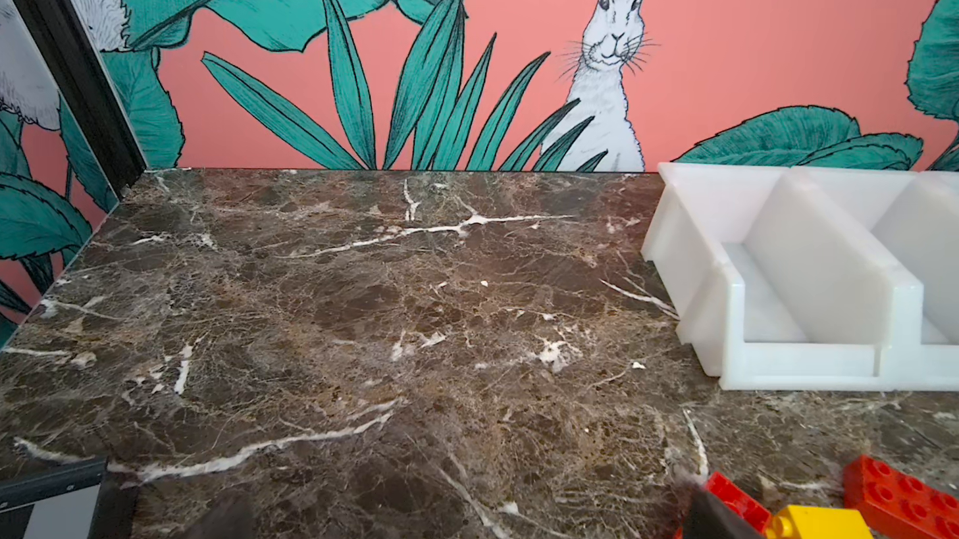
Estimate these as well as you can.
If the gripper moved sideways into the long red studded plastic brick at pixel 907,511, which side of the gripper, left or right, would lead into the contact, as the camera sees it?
right

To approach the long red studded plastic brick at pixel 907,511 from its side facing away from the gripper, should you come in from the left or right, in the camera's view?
right

